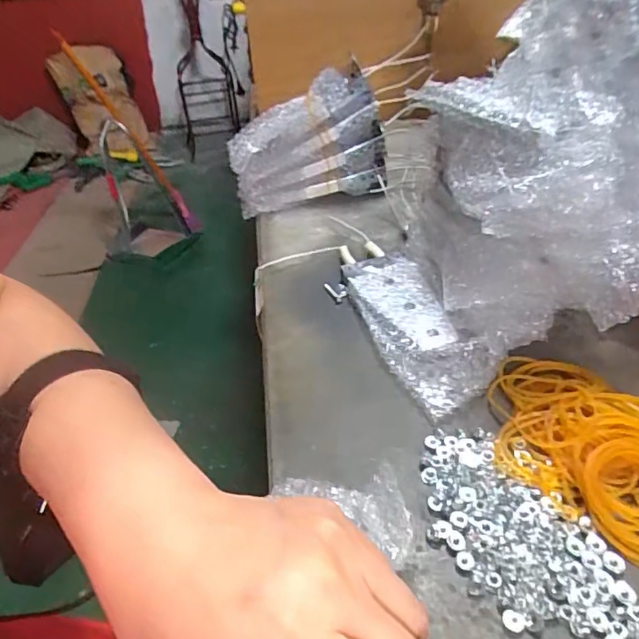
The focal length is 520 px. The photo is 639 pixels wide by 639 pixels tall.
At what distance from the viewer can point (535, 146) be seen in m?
0.306

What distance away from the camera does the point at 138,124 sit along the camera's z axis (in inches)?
99.93

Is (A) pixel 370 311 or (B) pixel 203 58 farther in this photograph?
(B) pixel 203 58

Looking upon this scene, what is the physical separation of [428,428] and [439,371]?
0.141 feet

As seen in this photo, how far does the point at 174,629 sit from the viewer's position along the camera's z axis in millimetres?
163

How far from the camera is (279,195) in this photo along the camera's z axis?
1.858 ft

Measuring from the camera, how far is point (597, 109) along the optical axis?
0.903ft

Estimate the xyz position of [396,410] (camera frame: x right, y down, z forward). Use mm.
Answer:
(50, 58, 334)

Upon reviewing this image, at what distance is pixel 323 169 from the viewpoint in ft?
1.845

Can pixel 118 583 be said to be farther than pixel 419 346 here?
No

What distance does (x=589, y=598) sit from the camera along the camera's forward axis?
9.15 inches

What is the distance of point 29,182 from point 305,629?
279.7 cm

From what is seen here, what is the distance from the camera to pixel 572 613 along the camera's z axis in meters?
0.229

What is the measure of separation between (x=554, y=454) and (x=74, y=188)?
265.7 cm

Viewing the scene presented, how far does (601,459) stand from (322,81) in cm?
42.5

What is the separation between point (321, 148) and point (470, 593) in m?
0.440

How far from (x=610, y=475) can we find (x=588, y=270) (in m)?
0.120

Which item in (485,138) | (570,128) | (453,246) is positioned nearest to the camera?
(570,128)

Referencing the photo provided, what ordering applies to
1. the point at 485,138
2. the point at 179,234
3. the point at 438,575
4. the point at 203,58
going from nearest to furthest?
the point at 438,575 → the point at 485,138 → the point at 179,234 → the point at 203,58

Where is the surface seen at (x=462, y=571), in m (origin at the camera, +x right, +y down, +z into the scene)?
(0.069, 0.121, 0.249)

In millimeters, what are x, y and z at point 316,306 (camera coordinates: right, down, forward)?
(-3, -11, 430)

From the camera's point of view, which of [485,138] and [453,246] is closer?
[485,138]

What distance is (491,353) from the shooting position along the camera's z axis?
0.333m
